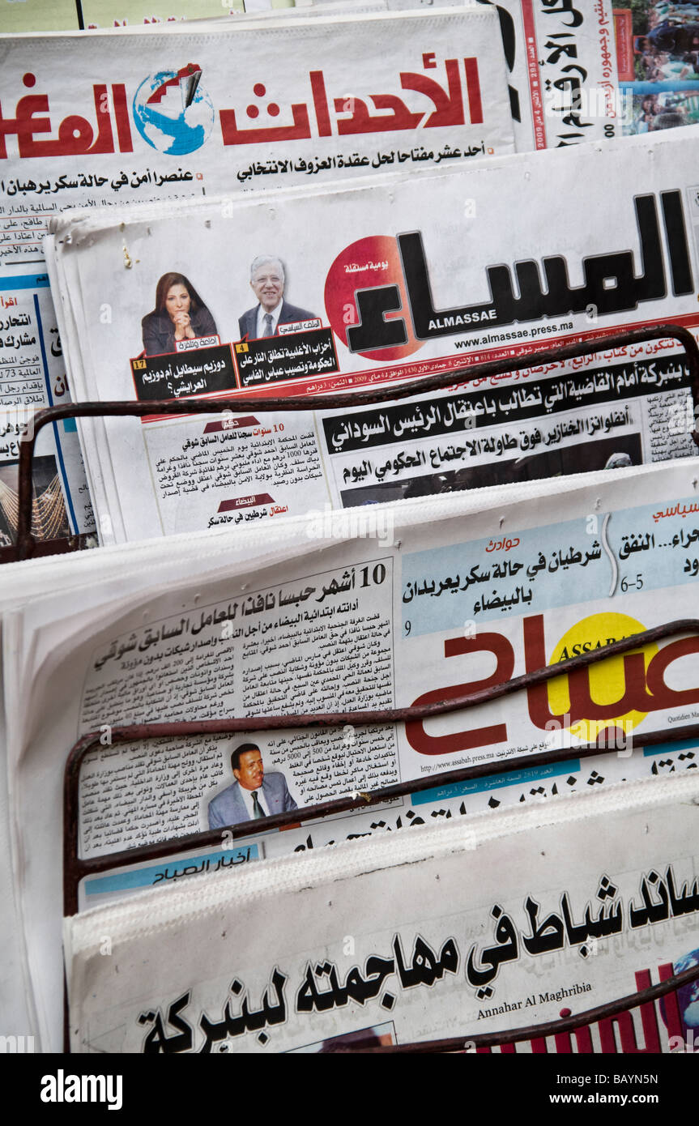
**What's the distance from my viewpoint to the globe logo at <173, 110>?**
About 50.3 cm.

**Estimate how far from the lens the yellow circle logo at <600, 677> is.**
About 50.7 cm.

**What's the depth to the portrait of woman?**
About 48.7 cm.

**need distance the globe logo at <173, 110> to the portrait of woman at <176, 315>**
About 9.7 cm.

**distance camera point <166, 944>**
About 45.0 cm.

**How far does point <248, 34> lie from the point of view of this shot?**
About 50.5 cm.

